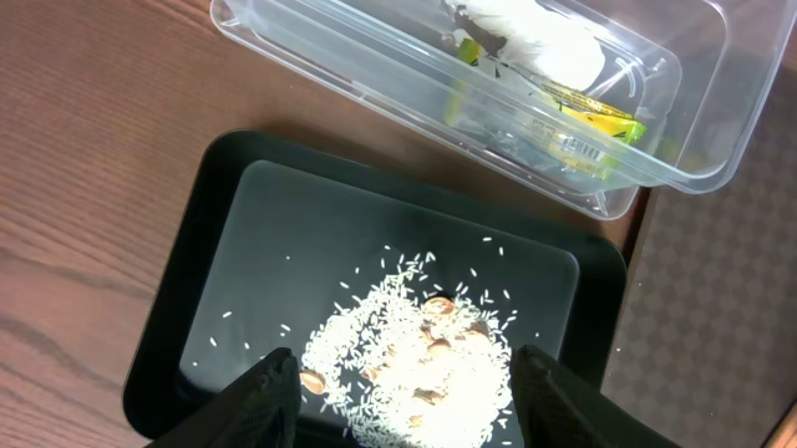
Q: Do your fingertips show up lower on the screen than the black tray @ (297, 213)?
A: Yes.
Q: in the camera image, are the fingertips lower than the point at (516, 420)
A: No.
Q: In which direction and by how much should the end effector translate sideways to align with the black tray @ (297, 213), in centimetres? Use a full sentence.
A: With respect to the gripper tips, the lateral displacement of the black tray @ (297, 213) is 7.2 centimetres left.
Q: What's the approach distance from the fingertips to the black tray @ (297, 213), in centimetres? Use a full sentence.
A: Along the gripper's pointing direction, the black tray @ (297, 213) lies ahead of the fingertips by 18.3 centimetres.
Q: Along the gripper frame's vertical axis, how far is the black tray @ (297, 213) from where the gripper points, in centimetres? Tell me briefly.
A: It's 4.4 centimetres down in the gripper's frame.
